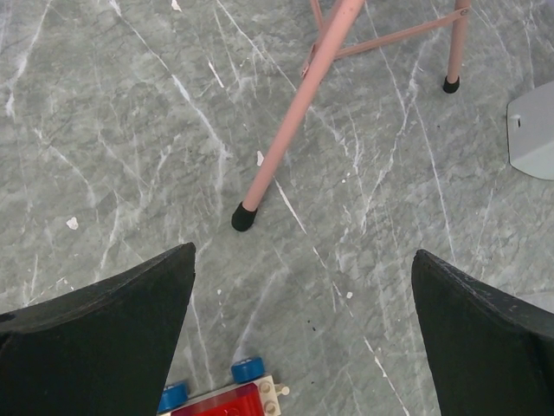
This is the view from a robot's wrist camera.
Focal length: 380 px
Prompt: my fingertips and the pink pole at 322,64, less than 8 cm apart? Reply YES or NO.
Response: NO.

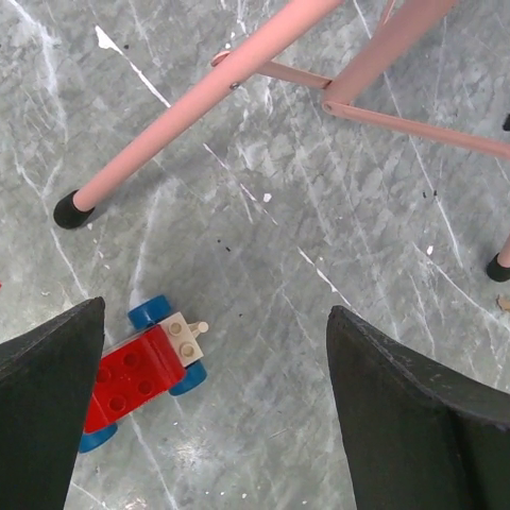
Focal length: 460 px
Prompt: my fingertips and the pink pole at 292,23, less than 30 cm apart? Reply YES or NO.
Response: YES.

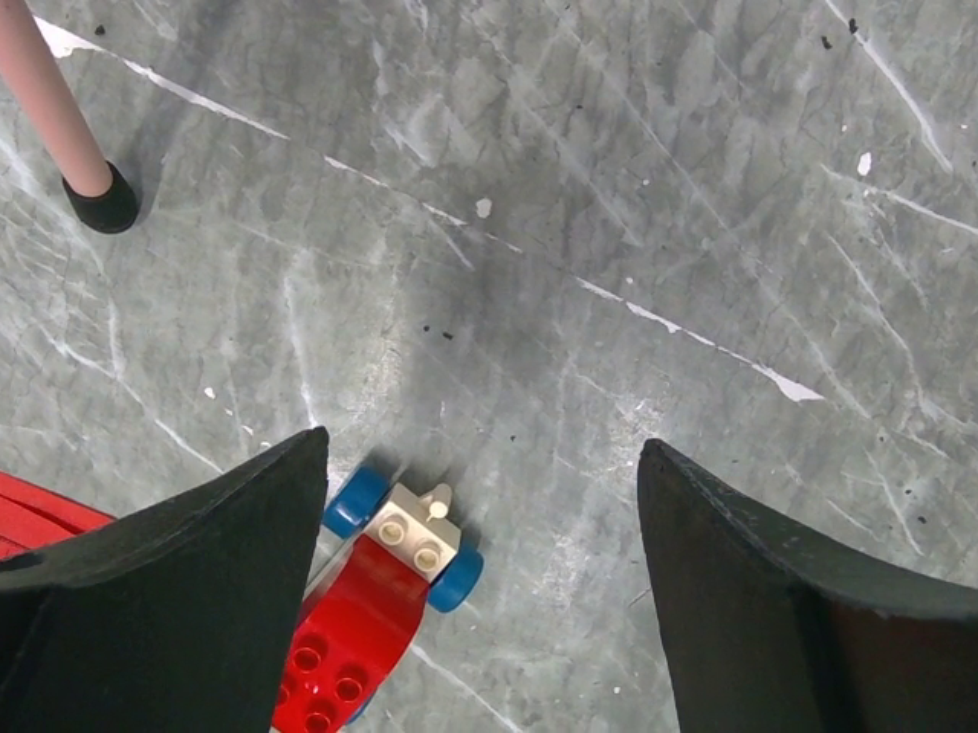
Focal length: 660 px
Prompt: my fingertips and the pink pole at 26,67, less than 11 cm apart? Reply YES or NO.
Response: NO.

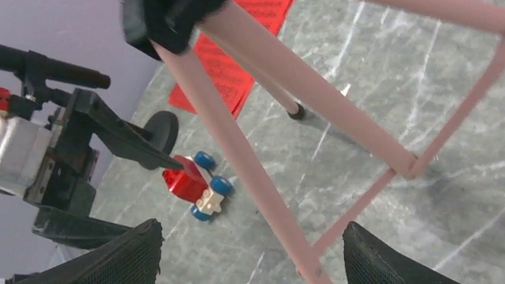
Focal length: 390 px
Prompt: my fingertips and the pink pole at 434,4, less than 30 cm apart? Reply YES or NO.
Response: YES.

